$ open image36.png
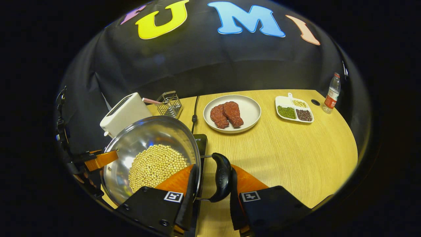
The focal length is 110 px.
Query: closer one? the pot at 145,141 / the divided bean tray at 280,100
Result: the pot
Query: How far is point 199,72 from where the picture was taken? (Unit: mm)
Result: around 494 millimeters
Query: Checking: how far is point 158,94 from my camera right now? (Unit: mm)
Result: around 585 millimeters
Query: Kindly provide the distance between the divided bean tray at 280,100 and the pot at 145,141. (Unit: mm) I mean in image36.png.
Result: around 518 millimeters
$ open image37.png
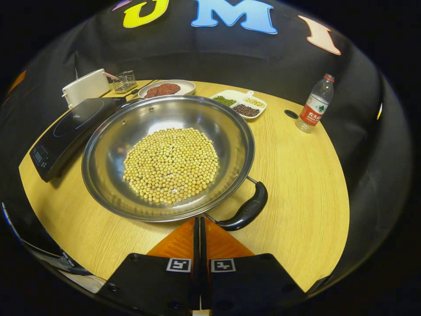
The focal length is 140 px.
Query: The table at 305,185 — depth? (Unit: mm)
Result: around 235 millimeters
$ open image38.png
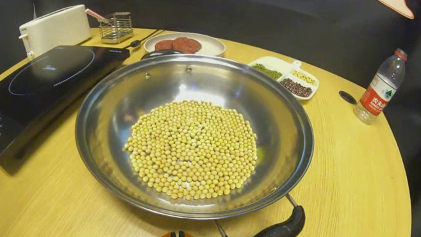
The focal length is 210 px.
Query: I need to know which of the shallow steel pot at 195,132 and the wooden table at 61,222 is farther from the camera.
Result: the shallow steel pot
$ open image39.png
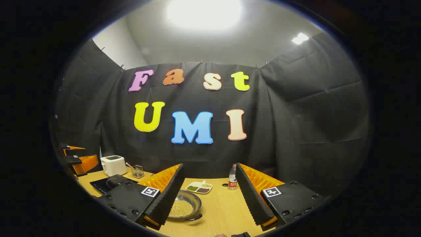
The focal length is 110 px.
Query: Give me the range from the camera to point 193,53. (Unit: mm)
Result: around 1719 millimeters
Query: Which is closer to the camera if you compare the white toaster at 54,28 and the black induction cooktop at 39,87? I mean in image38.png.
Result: the black induction cooktop
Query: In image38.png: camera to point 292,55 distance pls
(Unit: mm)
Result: around 629 millimeters
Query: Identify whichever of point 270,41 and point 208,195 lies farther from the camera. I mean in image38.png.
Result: point 270,41
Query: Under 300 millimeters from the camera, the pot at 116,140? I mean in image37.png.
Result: yes
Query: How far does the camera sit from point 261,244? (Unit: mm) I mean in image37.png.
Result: around 160 millimeters
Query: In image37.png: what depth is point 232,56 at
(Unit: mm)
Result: around 446 millimeters
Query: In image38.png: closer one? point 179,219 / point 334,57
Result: point 179,219
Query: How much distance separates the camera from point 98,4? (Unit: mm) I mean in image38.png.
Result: around 651 millimeters
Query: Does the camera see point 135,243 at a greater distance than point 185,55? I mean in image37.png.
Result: no
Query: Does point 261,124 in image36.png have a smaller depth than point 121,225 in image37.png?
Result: no
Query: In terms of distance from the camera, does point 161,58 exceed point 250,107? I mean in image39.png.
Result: yes
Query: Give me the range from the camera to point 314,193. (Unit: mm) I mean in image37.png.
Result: around 219 millimeters
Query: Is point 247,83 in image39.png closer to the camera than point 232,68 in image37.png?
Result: no
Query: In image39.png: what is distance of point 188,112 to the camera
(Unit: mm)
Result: around 945 millimeters
